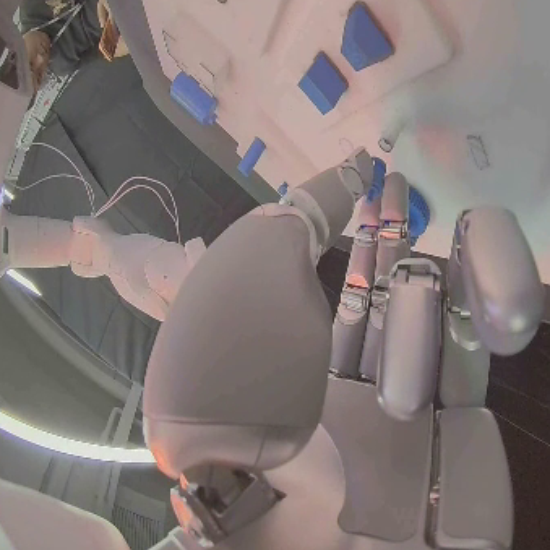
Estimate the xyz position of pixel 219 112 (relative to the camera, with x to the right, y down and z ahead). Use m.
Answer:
(-0.087, -0.184, 0.283)

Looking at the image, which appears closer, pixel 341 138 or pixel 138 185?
pixel 341 138

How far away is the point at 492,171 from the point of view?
0.242 feet

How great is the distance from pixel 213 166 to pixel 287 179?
3.090 ft

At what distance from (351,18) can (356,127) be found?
7.7 cm

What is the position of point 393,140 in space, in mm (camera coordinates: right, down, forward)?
(68, -63, 106)

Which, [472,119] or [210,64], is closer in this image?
[472,119]

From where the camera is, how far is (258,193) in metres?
0.615

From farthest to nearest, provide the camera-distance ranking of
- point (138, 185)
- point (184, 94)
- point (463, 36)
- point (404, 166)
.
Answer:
point (138, 185)
point (184, 94)
point (404, 166)
point (463, 36)

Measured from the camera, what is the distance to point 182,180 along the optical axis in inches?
42.06

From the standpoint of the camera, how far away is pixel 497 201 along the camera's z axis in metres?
0.084

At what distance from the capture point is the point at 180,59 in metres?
0.172

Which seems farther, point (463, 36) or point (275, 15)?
point (275, 15)

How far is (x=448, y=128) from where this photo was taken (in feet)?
0.261

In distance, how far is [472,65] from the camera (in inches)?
1.84

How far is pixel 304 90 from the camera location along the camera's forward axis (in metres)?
0.101

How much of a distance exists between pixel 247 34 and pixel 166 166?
113.0cm

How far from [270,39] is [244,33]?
23mm

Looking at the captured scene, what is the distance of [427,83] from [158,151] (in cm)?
126.1

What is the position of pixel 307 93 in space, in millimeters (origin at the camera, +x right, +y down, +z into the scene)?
(15, -79, 102)

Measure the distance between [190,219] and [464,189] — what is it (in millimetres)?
1154

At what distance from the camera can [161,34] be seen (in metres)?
0.184

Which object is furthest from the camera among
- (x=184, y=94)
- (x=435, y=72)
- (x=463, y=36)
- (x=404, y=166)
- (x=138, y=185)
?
(x=138, y=185)
